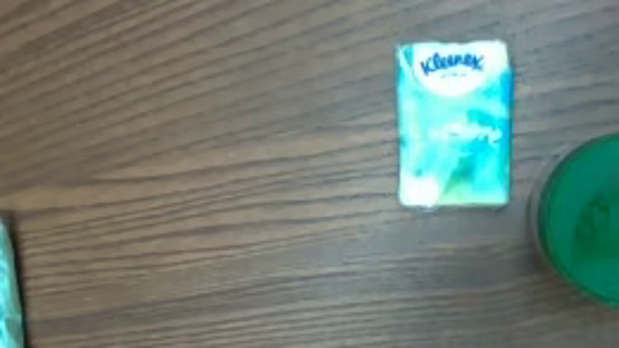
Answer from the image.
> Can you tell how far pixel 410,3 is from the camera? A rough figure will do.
It's 0.39 metres away.
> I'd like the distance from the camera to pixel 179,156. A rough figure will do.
Estimated at 0.41 metres.
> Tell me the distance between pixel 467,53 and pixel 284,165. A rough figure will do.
Estimated: 0.11 metres.
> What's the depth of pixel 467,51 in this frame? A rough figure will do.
The depth is 0.36 metres.
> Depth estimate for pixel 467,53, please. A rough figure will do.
Pixel 467,53 sits about 0.36 metres away.
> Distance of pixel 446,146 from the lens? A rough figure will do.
The camera is 0.36 metres from pixel 446,146.
